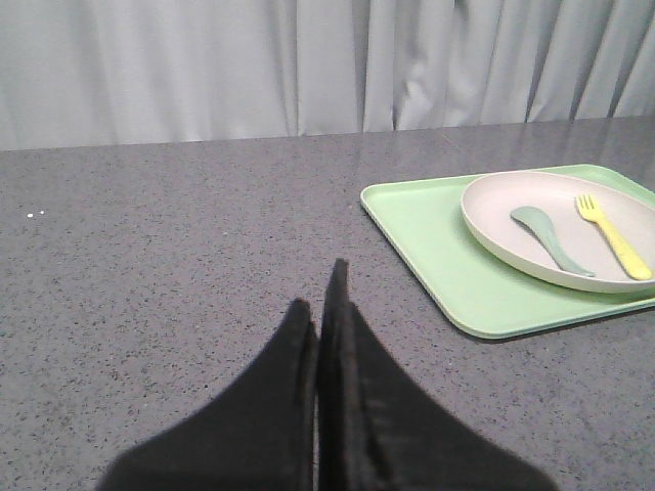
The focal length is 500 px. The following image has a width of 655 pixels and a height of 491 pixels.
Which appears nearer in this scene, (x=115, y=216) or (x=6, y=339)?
(x=6, y=339)

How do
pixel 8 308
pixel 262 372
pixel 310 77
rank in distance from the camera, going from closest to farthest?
pixel 262 372 → pixel 8 308 → pixel 310 77

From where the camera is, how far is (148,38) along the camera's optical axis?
65.7 centimetres

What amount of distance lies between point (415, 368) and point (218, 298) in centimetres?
17.9

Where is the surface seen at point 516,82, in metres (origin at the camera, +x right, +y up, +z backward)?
(0.321, 0.240, -0.863)

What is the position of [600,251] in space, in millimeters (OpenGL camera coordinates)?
(287, -30, -534)

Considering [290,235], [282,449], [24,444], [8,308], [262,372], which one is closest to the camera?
[282,449]

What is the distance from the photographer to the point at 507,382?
0.38 meters

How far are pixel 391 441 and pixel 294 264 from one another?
1.408ft

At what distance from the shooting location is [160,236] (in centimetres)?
51.9

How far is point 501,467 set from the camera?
0.196ft

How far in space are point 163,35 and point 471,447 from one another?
2.280 ft

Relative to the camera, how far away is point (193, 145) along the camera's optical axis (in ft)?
2.39

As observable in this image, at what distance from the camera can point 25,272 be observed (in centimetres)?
45.8

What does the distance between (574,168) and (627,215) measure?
143mm

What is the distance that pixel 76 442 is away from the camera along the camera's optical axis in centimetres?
31.7

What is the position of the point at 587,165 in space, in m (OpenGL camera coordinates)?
(0.368, 0.082, -0.717)

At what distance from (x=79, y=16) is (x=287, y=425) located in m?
0.69

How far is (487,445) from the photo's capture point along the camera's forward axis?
65 mm

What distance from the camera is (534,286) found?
479 mm

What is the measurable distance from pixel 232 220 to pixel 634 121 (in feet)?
2.61

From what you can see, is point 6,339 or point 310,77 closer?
point 6,339

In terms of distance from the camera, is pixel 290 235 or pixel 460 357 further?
pixel 290 235
